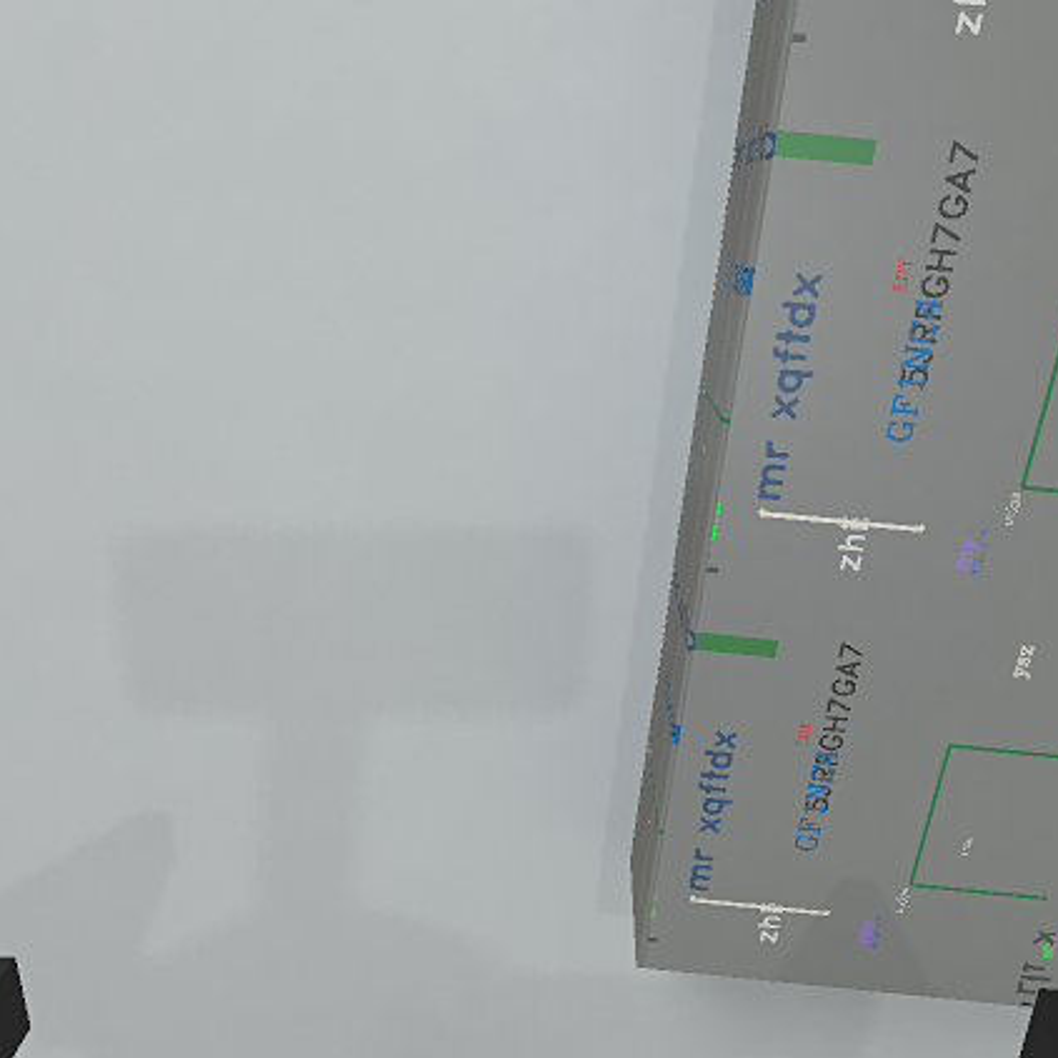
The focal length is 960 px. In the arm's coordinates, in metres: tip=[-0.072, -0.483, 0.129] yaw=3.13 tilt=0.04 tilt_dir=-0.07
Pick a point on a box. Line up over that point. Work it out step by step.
Box: at (1019, 513)
Going straight down, the gripper lands at: (555, 689)
Error right in the picture ~ 0.052 m
Error up in the picture ~ 0.038 m
Picture right, in the arm's axes = (cos(yaw), sin(yaw)) = (cos(3.13), sin(3.13)) = (-1.000, 0.012)
Picture up, in the arm's axes = (-sin(yaw), cos(yaw)) = (-0.012, -1.000)
Move = error right * picture right + error up * picture up = 0.052 * (-1.000, 0.012) + 0.038 * (-0.012, -1.000) = (-0.052, -0.037) m
Goal = tip + move = (-0.072, -0.483) + (-0.052, -0.037) = (-0.124, -0.520) m
Length of the move = sqrt((-0.052)**2 + (-0.037)**2) = 0.064 m
Lined up already (within 0.02 m)? 0.064 >= 0.02, so no
